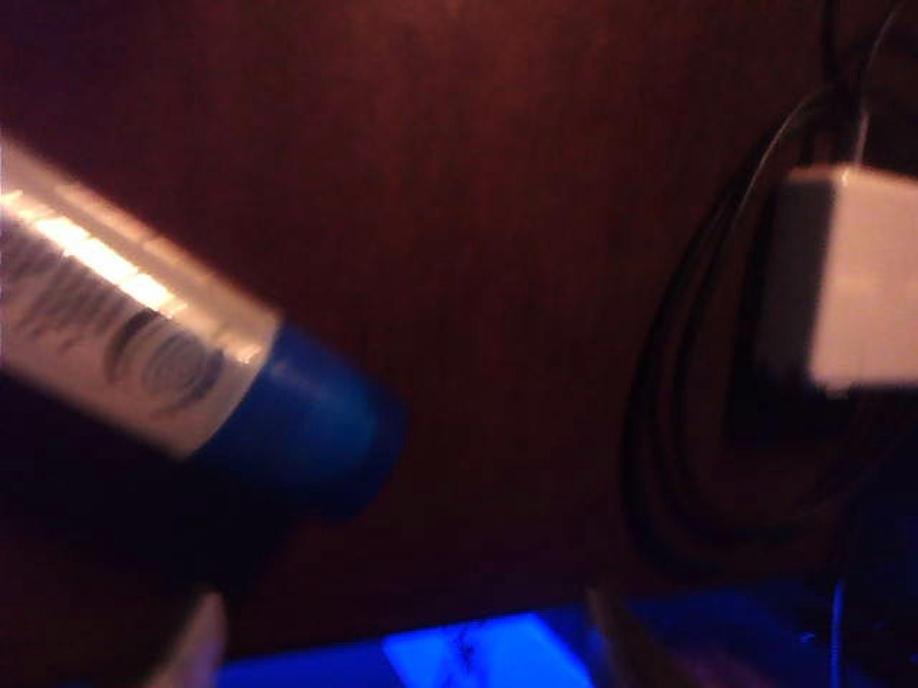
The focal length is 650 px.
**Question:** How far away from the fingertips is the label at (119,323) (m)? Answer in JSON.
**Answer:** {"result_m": 0.076}

